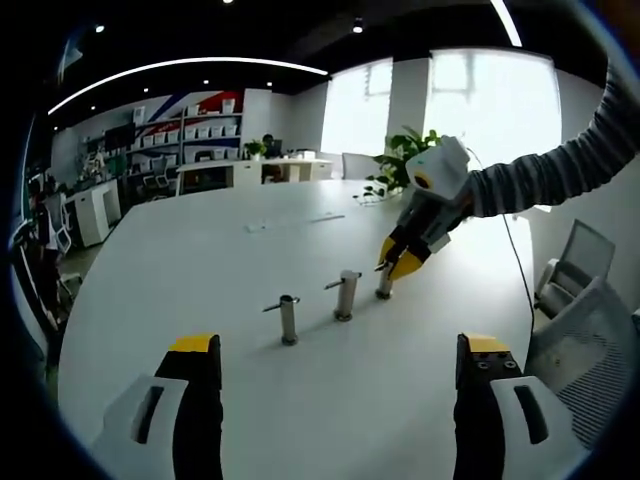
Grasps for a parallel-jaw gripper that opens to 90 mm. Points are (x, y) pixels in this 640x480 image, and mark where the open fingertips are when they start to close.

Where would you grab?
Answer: [[271, 332], [295, 310]]

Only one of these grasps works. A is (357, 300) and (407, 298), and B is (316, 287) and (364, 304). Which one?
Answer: B

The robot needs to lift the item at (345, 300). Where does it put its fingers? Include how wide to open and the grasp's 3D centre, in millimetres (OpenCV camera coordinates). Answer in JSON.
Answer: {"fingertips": [[320, 298], [363, 292]], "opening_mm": 56, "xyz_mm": [12, 62, 252]}

